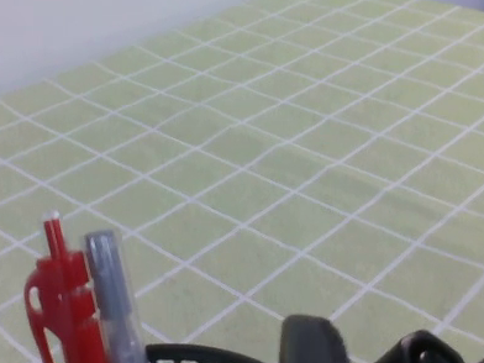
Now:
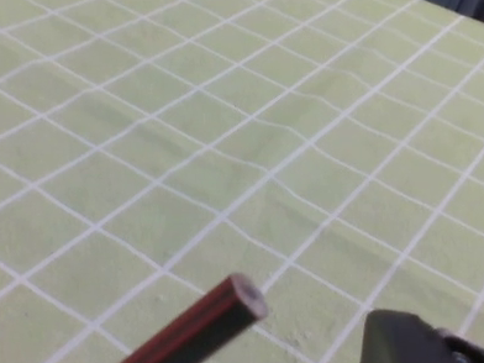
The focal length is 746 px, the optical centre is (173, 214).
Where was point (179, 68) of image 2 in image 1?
[412, 138]
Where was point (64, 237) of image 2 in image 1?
[342, 297]
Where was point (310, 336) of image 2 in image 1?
out of view
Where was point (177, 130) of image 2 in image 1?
[424, 194]
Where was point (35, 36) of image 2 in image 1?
[272, 123]
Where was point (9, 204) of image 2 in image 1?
[285, 270]
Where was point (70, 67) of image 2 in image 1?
[310, 147]
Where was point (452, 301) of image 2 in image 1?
out of view
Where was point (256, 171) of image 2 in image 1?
out of view
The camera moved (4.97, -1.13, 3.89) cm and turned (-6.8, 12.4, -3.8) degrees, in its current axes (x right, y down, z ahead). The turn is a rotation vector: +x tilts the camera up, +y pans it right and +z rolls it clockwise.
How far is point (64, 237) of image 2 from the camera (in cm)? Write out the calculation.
Match in image 1: (342, 297)
Lens distortion: small
Without the rotation = (342, 297) rotated by (6.8, -12.4, 3.8) degrees = (174, 212)
Shift in x = 174 - 64 = 110 px
Pixels from centre = 174 - 173 = 1 px
Depth = (focal length * move right - pixels from centre * move ahead) / shift = (746 * 4.97 - 1 * 3.89) / 110 = (3707.62 - 3.89) / 110 = 3703.73 / 110 = 33.7 cm
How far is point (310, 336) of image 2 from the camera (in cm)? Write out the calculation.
Match in image 1: out of view, so can't triangulate
Depth ~ 31.9 cm
